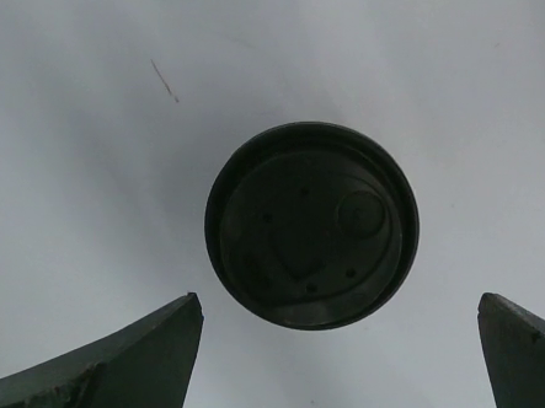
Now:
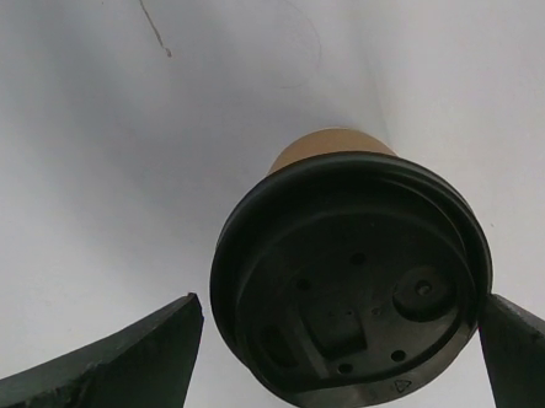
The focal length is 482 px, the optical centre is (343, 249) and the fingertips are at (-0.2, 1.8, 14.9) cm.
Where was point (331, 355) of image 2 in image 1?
[299, 277]
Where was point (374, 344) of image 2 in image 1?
[330, 263]
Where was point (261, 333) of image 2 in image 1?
[242, 261]
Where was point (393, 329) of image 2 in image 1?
[343, 250]
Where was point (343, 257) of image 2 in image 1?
[293, 191]
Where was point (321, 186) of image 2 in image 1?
[274, 144]
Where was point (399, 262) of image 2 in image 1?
[336, 192]
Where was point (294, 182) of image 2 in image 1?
[254, 145]
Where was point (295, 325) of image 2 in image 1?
[267, 252]
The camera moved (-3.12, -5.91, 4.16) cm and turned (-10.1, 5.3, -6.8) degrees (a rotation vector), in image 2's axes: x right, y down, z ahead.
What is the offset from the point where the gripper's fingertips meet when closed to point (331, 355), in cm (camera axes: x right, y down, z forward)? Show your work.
Match in image 1: (299, 277)
Lens distortion: small
Without the rotation = (299, 277) rotated by (10.1, -5.3, 6.8) degrees = (255, 183)
Shift in y = 183 - 355 = -172 px
Pixels from centre = 183 - 249 = -66 px
Depth = (focal length * move down - pixels from centre * move ahead) / shift = (482 * (-5.91) - (-66) * 4.16) / (-172) = (-2848.62 - (-274.56)) / (-172) = -2574.06 / (-172) = 15.0 cm
Right of the camera = (x - centre x) * depth / focal length = (331 - 343) * 15.0 / 482 = -0.4 cm
Down from the camera = (y - centre y) * depth / focal length = (355 - 249) * 15.0 / 482 = 3.3 cm
Offset = (right, down, depth) - fingertips = (-0.4, 3.3, 15.0) - (-0.2, 1.8, 14.9) = (-0.2, 1.5, 0.1) cm
If I closed now, would that point be between the fingertips? maybe
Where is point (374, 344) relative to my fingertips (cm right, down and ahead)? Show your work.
Match in image 1: (330, 263)
Lens distortion: small
Without the rotation = (330, 263) rotated by (10.1, -5.3, 6.8) degrees = (288, 173)
Shift in y = 173 - 344 = -171 px
Pixels from centre = 173 - 249 = -76 px
Depth = (focal length * move down - pixels from centre * move ahead) / shift = (482 * (-5.91) - (-76) * 4.16) / (-171) = (-2848.62 - (-316.16)) / (-171) = -2532.46 / (-171) = 14.8 cm
Right of the camera = (x - centre x) * depth / focal length = (374 - 343) * 14.8 / 482 = 1.0 cm
Down from the camera = (y - centre y) * depth / focal length = (344 - 249) * 14.8 / 482 = 2.9 cm
Offset = (right, down, depth) - fingertips = (1.0, 2.9, 14.8) - (-0.2, 1.8, 14.9) = (1.2, 1.1, -0.1) cm
If I closed now, would that point be between the fingertips? yes
